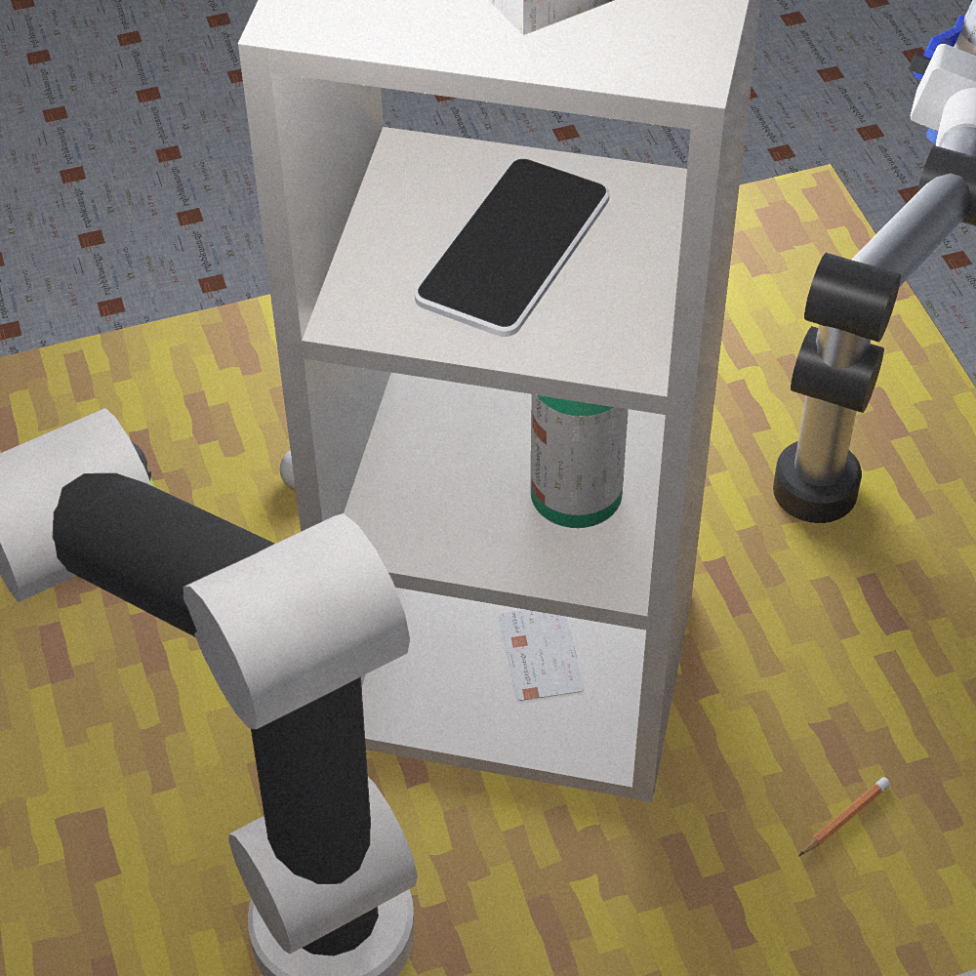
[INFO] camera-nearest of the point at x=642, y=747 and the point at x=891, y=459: The point at x=642, y=747.
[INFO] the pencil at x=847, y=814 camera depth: 1.54 meters.
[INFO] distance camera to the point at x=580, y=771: 1.56 meters.
